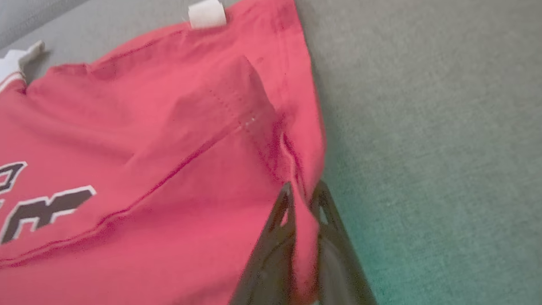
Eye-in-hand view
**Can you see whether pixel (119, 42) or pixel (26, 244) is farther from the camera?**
pixel (119, 42)

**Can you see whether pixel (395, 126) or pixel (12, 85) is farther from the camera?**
pixel (12, 85)

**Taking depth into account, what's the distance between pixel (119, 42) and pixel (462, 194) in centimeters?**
29.0

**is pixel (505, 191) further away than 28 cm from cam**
No

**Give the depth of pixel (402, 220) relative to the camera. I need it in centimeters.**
13.1

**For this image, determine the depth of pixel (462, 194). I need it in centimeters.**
12.7

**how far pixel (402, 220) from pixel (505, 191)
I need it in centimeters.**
5.1

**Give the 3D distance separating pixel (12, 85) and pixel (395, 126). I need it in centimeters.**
32.9

